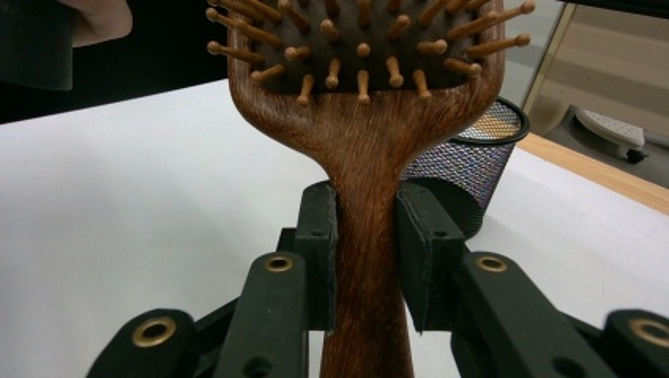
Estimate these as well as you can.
How far is the handle near 366,196 from me, looking through this camera (mm)? 83 millimeters
Tell me how far into the scene the spot at pixel 103,112 sits, measured from the camera. I need it in mm. 420 millimeters
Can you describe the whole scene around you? My black gripper is closed around the handle of a brown wooden hairbrush with wooden bristles. Behind it, a dark mesh cup stands on a white surface with a wood-coloured strip along the right. Part of a person's hand and a dark object are at the upper left.
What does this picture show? A wooden paddle hairbrush is held by its handle between my dark gripper jaws, above a white surface with a mesh cup behind it.
how much further back is the spot at pixel 620,163 compared to the spot at pixel 624,218
I need it in mm. 1205 millimeters
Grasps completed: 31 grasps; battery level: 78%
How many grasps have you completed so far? I have completed 31 grasps.
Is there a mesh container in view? Yes, there is.
